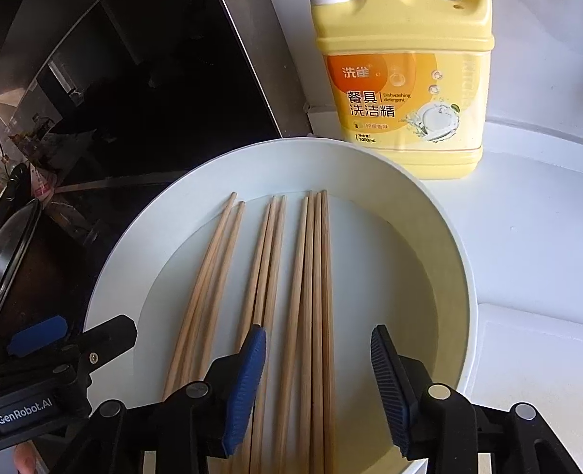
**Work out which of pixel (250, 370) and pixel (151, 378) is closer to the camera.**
pixel (250, 370)

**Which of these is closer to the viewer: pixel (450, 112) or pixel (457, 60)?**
pixel (457, 60)

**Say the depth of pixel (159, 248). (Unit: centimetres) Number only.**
28.1

